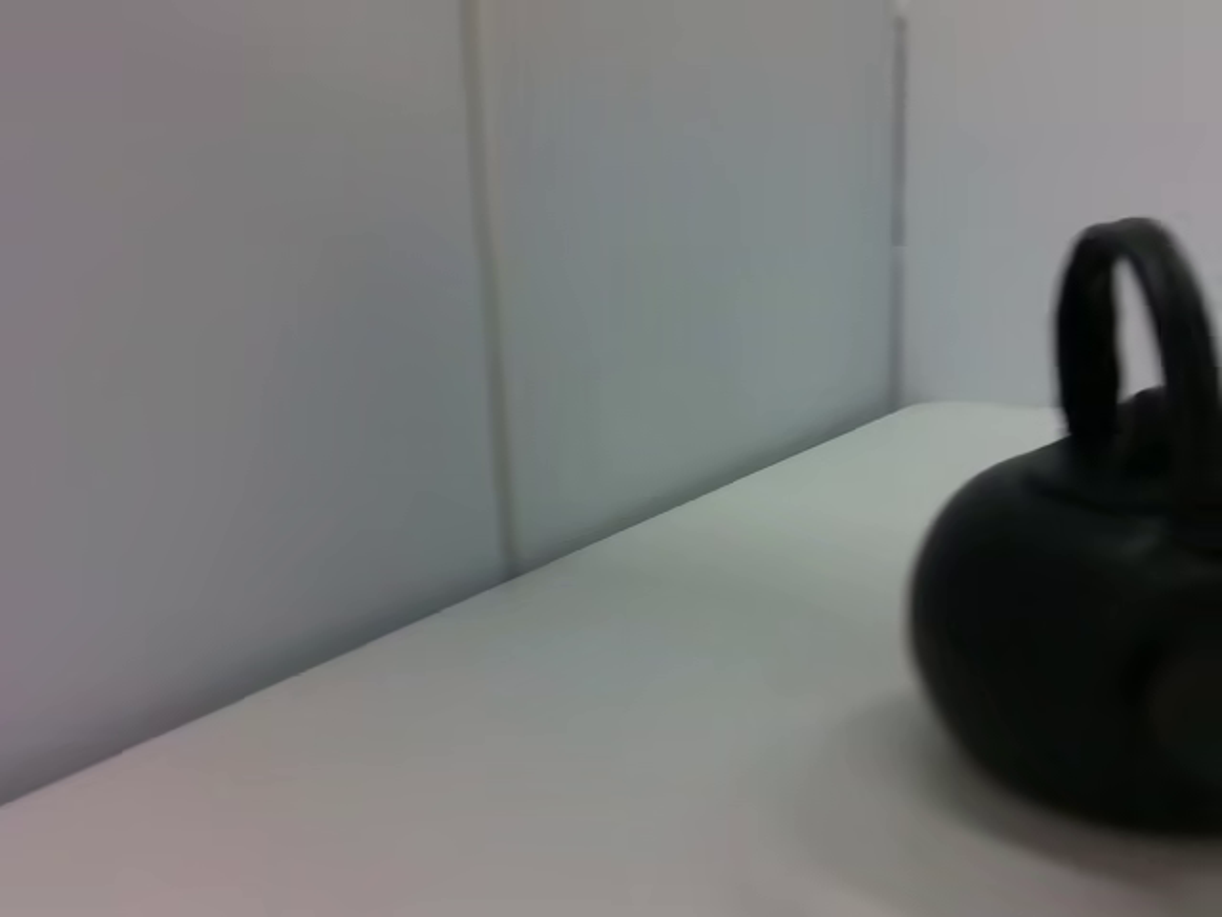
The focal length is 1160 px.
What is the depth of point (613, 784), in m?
0.357
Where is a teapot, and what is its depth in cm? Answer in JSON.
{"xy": [1068, 612], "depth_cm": 28.5}
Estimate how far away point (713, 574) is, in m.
0.532
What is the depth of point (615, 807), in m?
0.344
